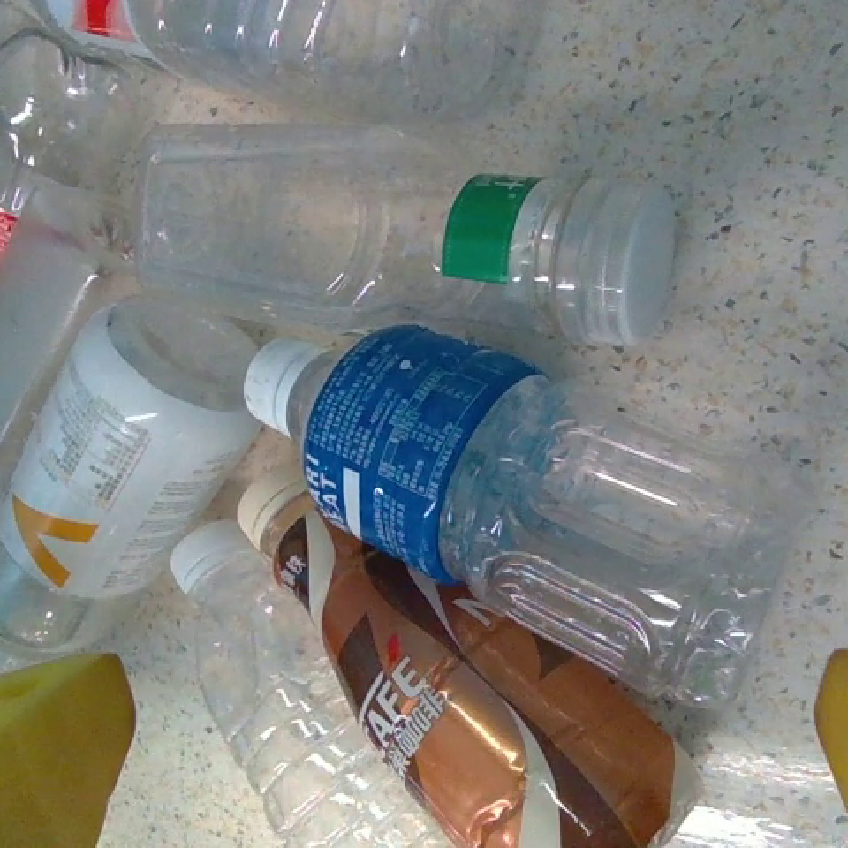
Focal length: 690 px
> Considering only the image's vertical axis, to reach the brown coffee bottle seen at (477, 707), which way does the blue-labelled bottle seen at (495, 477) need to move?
down
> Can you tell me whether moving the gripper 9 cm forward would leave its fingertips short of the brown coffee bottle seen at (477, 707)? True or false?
false
